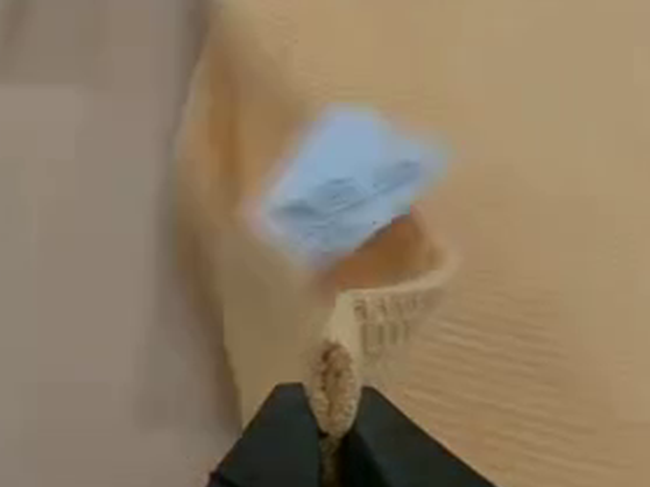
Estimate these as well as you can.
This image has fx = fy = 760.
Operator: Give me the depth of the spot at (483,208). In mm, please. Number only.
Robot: 216
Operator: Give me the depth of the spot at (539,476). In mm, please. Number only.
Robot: 175
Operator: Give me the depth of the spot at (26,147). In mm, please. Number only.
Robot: 198
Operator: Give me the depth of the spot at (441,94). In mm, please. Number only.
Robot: 239
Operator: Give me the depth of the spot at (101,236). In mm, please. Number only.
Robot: 188
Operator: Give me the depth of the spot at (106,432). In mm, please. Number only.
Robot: 161
